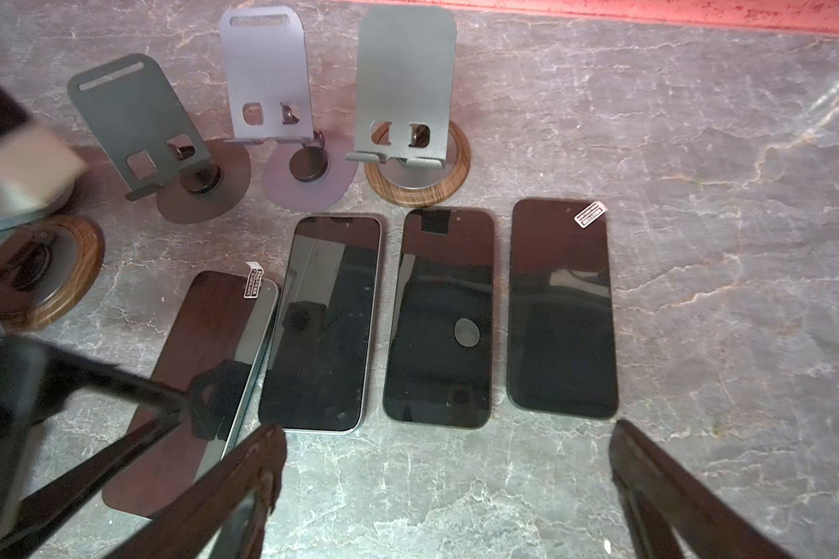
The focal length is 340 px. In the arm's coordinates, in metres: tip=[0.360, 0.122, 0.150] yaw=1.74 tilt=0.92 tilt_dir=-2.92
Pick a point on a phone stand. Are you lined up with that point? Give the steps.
Phone stand: at (124, 98)
Spot straight below the gripper: (452, 433)
Gap right in the picture ≈ -0.220 m
Gap up in the picture ≈ 0.197 m
Picture right, in the arm's axes = (cos(yaw), sin(yaw)) = (cos(1.74), sin(1.74)) = (-0.168, 0.986)
Picture up, in the arm's axes = (-sin(yaw), cos(yaw)) = (-0.986, -0.168)
Move = gap right * picture right + gap up * picture up = -0.220 * (-0.168, 0.986) + 0.197 * (-0.986, -0.168) = (-0.157, -0.250) m
Target = tip + move = (0.360, 0.122) + (-0.157, -0.250) = (0.203, -0.128) m
Distance to move = sqrt((-0.157)^2 + (-0.250)^2) = 0.295 m
Lined up (within 0.02 m)? 0.295 >= 0.02, so no
